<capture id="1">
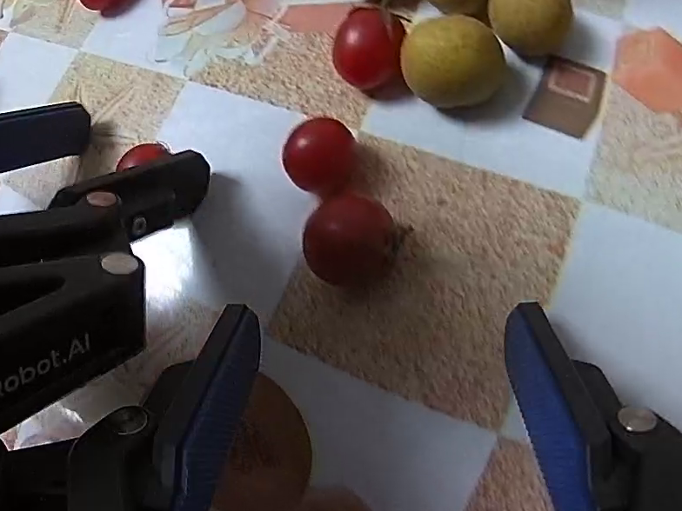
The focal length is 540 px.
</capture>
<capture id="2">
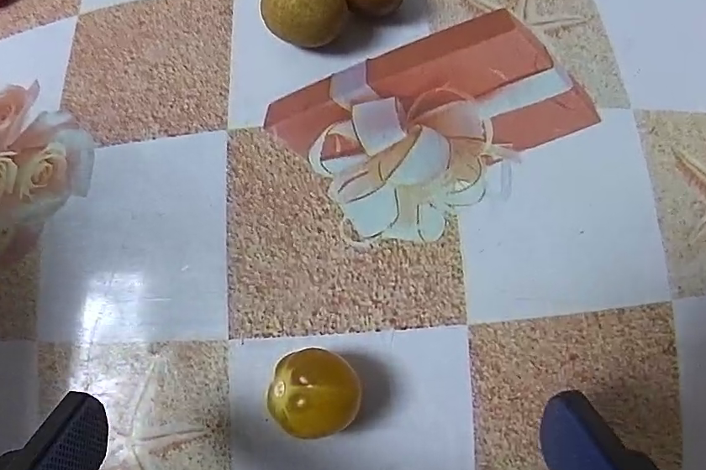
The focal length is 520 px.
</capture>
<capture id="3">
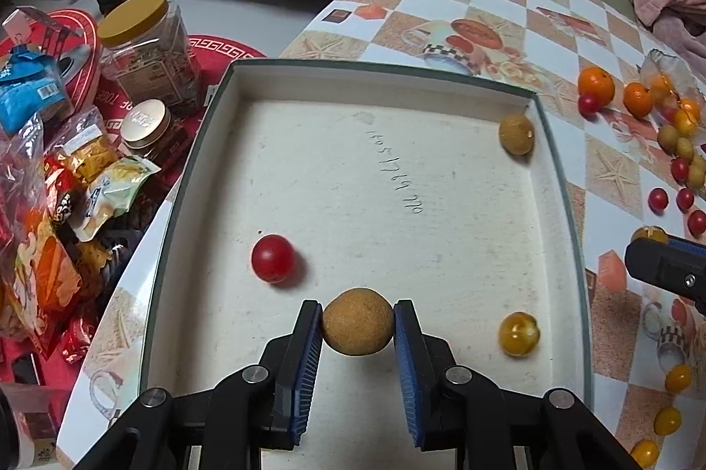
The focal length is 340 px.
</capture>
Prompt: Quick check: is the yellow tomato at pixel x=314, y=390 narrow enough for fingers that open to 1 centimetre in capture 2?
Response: no

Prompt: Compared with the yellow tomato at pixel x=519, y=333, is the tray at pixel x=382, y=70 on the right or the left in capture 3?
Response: left

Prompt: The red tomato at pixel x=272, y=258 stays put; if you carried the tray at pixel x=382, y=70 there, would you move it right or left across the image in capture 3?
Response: left

